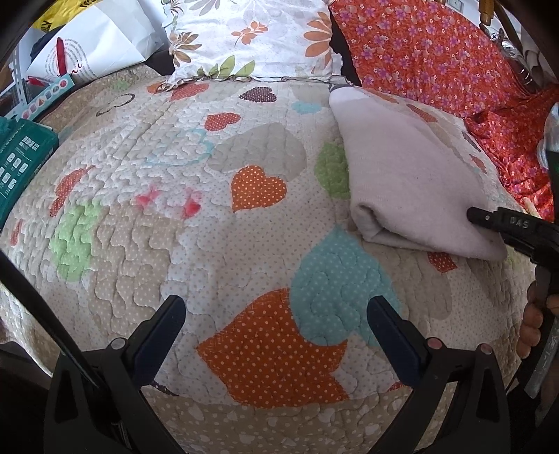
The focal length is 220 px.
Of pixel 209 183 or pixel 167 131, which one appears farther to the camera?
pixel 167 131

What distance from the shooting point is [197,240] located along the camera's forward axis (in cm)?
16.1

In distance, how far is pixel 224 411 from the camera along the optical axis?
103 mm

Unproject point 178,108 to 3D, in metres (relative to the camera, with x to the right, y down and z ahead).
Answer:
(-0.180, -0.231, 0.315)

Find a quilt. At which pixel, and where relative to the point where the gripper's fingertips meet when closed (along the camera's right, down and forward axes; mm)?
(244, 244), offset (-24, -27, 33)

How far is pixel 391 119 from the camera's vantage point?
223mm

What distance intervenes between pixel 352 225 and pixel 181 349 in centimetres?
16.4

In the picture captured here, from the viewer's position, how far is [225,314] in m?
0.13

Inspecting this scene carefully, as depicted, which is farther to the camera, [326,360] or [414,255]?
[414,255]

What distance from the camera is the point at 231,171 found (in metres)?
0.21

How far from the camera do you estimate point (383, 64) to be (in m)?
0.40

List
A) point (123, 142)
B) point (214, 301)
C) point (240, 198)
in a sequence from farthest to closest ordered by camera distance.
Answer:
point (123, 142), point (240, 198), point (214, 301)

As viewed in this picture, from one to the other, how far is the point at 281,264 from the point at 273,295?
25 mm

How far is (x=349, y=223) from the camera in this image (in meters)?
0.18

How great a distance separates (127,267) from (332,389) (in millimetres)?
175

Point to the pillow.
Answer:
(244, 35)

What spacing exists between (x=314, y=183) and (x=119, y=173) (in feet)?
0.77

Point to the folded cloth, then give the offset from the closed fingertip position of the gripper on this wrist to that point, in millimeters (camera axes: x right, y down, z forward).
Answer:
(412, 182), offset (117, -80, 25)

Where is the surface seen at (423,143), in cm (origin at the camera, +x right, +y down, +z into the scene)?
(17.7, -11.0, 19.9)

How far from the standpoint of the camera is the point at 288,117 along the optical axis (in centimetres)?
29.4
